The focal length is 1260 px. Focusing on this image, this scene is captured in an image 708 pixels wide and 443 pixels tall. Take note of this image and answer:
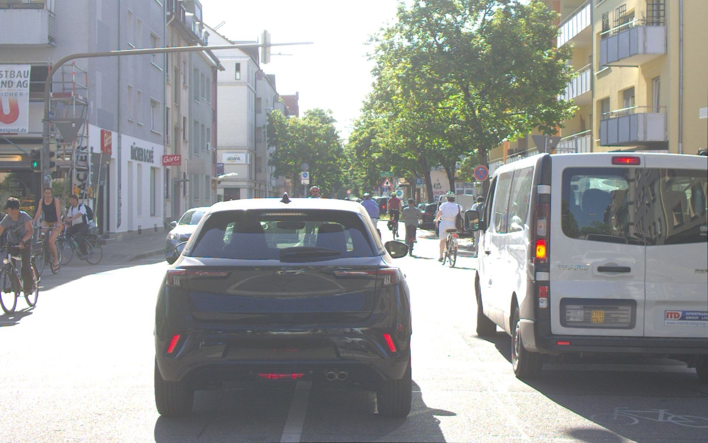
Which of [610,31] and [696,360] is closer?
[696,360]

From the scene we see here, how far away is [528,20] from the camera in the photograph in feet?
163

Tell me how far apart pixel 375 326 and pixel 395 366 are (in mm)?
395

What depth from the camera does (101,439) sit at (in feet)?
26.9

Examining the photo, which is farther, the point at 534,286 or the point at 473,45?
the point at 473,45

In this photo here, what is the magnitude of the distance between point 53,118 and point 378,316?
3232 centimetres

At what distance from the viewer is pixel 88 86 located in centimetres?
4015

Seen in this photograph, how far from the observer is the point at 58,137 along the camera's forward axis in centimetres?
3322

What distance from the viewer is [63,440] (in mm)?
8061

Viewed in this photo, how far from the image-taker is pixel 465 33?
47435mm

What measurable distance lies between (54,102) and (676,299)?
103ft

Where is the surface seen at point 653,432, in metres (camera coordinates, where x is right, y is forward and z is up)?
(2.05, 8.61, -1.45)

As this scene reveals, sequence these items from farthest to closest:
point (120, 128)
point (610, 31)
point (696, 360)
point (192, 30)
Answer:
point (192, 30) → point (610, 31) → point (120, 128) → point (696, 360)

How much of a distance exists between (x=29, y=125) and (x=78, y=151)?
2.47 m

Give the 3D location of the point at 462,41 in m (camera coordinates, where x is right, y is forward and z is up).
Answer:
(4.14, 47.15, 6.52)

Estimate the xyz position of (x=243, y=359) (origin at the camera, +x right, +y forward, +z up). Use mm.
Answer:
(-699, 8153, -910)

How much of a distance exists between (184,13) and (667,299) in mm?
48689

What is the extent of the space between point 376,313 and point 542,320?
2.44 m

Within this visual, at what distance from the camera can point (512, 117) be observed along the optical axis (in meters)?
50.7

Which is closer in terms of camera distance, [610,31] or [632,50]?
[632,50]

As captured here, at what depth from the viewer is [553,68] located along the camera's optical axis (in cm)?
4693

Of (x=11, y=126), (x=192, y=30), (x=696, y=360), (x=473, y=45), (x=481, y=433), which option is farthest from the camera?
(x=192, y=30)

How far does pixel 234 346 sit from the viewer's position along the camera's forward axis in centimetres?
812
